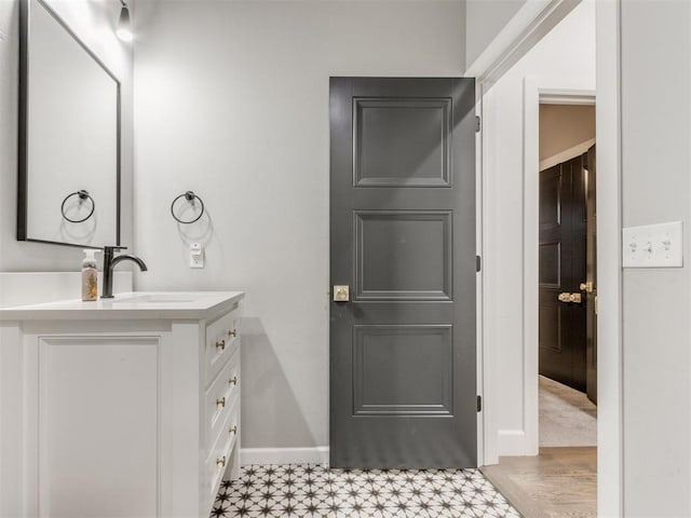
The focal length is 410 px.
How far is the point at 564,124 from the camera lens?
400cm

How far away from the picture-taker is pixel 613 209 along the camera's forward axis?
3.95 ft

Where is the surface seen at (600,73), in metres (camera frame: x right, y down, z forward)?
(0.79, -0.57, 1.25)

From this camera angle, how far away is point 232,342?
1.85m

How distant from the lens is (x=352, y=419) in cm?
214

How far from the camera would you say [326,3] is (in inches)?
88.5

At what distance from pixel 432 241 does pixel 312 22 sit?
138 cm

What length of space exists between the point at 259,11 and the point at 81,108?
108cm

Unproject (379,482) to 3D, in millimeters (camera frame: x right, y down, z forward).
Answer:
(171, 1129, 2053)

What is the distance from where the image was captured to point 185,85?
2.22 m

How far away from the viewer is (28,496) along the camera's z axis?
126 cm

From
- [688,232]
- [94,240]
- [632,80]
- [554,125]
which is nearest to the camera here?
[688,232]

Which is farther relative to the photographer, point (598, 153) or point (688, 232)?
point (598, 153)

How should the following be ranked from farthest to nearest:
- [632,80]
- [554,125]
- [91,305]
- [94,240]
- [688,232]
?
[554,125], [94,240], [91,305], [632,80], [688,232]

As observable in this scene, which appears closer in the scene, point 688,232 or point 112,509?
point 688,232

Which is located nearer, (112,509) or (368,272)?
(112,509)

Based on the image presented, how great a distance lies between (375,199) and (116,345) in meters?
1.37

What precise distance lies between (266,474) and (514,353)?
4.98 ft

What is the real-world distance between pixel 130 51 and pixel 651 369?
8.70 feet

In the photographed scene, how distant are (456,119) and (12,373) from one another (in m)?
2.14

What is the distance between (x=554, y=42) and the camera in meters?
2.35

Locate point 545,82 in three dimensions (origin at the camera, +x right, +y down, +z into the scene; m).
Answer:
(1.16, -1.02, 2.35)

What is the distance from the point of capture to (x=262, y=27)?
2.24 m
